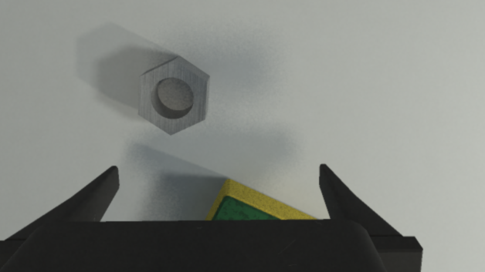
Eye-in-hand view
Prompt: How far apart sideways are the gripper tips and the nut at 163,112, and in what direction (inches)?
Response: 1.6 in to the left.

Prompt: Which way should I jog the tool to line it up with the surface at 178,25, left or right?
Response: Left.

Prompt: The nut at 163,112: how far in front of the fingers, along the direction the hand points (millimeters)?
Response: 110 mm.

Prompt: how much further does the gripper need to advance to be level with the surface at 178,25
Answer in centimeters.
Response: 12.5 cm.

